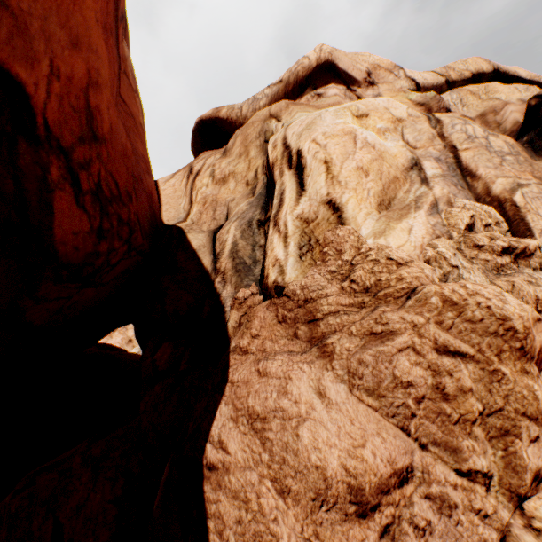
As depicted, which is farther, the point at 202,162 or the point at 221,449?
the point at 202,162

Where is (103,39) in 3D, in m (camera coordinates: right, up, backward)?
(-2.33, 3.21, -4.02)

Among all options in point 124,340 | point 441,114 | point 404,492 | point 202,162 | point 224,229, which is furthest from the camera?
point 124,340

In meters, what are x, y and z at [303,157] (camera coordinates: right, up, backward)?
(0.60, 2.07, -5.22)

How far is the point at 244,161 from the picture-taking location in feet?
27.6

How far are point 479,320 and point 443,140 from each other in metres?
5.28

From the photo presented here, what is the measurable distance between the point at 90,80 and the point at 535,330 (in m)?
6.06

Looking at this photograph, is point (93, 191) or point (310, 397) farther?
point (93, 191)

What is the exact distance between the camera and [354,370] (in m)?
3.13

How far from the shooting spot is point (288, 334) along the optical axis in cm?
413

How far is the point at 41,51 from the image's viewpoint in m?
3.27

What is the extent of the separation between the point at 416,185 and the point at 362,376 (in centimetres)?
399

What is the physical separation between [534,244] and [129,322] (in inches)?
365

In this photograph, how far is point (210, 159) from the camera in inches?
359

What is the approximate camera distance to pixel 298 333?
4.05m

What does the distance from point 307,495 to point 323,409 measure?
776 millimetres

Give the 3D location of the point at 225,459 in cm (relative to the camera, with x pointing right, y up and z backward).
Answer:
(-50, -211, -314)

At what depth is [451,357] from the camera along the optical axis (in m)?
2.84

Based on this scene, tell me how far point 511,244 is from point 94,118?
21.2 feet

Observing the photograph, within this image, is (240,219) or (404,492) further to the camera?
(240,219)

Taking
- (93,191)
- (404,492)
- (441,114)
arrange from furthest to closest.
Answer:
1. (441,114)
2. (93,191)
3. (404,492)

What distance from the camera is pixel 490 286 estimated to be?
299 cm

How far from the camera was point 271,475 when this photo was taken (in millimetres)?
2815
